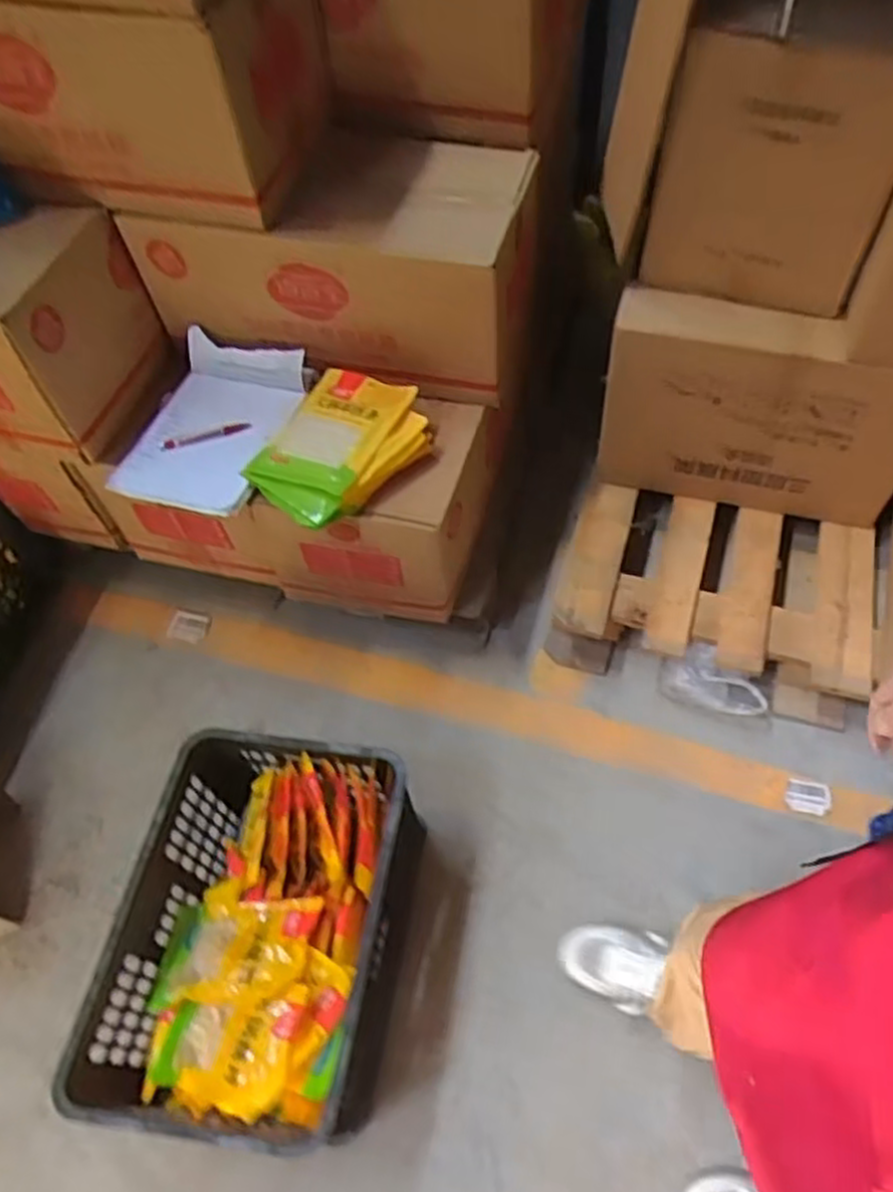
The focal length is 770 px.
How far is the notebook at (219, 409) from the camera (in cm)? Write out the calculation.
Endpoints: (108, 486), (303, 353)
True span ≈ 39.4 cm
Span in pixels = sqrt((303 - 108)^2 + (486 - 353)^2) = 236 px
Depth = focal length * true span / span in pixels = 770 * 39.4 / 236 = 128.6 cm
